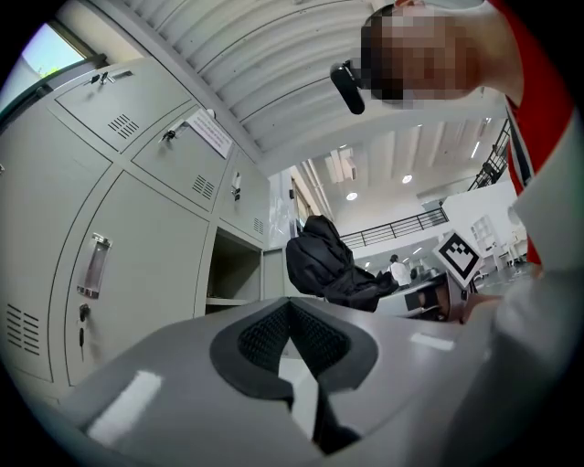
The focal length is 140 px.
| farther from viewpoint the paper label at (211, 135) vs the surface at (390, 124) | the surface at (390, 124) |
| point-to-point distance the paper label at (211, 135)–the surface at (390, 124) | 185 cm |
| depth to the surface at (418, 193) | 515 cm |
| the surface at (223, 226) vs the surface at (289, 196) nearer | the surface at (223, 226) |
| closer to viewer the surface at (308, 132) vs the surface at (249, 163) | the surface at (249, 163) |
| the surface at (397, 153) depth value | 380 cm |
